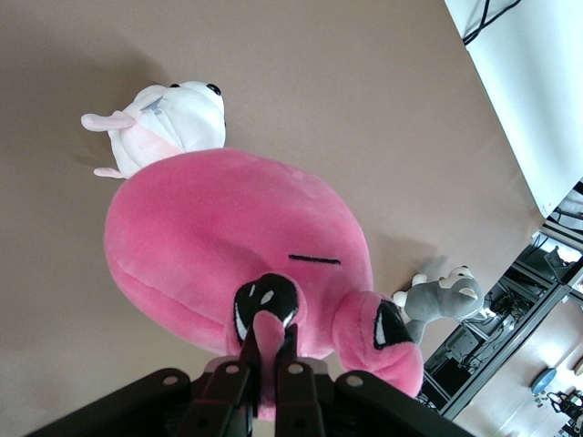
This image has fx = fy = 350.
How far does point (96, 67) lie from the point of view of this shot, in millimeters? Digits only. 410
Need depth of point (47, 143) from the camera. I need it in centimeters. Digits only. 42.0
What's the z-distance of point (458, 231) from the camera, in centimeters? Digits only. 92.6
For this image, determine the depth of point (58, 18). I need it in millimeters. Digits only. 375
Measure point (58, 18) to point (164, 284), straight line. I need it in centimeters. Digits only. 36.6
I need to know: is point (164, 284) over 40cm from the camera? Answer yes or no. No.
